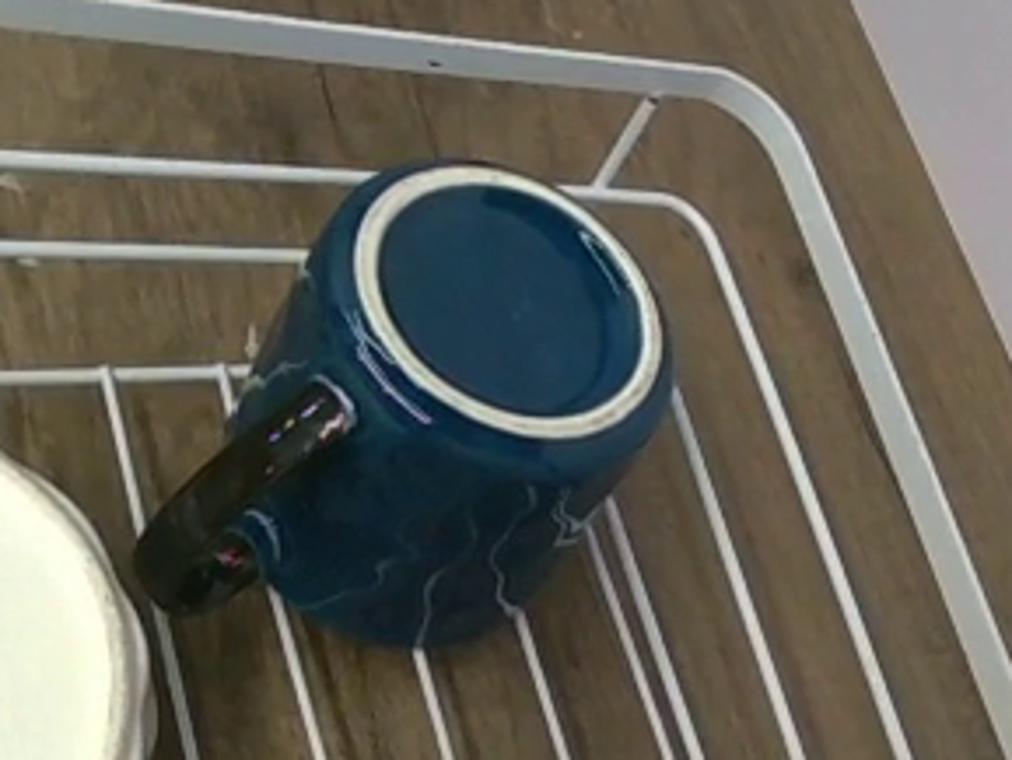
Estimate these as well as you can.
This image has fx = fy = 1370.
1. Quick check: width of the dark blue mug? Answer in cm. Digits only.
8.1
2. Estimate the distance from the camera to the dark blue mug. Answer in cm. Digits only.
27.3
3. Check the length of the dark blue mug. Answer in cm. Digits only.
11.3
